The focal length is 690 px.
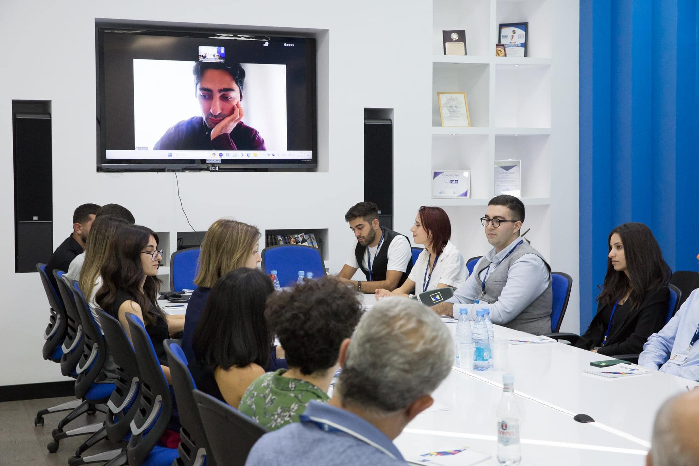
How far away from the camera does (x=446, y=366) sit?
1219mm

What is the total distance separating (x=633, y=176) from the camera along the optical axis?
596 cm

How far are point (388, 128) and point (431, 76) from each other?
655 mm

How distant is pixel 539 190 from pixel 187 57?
3510mm

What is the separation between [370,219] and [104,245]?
2.48 metres

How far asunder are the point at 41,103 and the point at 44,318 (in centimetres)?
170

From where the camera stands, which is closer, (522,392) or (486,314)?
(522,392)

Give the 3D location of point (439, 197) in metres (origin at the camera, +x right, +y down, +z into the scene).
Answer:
(0.86, -0.34, 6.58)

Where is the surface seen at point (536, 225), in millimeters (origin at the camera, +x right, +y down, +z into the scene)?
(1838, -71, 6789)

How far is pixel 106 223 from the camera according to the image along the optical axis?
334 cm

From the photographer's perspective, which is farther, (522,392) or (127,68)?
(127,68)

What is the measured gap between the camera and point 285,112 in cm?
616

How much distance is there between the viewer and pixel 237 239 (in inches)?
126

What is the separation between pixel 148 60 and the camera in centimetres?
575

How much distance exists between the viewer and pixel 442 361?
1208 millimetres

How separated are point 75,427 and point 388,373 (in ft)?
13.6

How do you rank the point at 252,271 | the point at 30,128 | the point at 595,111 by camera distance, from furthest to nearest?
1. the point at 595,111
2. the point at 30,128
3. the point at 252,271

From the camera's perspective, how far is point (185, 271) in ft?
17.2

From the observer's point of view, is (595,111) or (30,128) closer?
(30,128)

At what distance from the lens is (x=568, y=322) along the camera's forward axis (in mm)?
6691

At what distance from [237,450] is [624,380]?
1.74 metres

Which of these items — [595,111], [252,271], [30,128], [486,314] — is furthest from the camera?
[595,111]

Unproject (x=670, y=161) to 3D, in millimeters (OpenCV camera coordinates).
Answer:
(2618, -578, 5621)
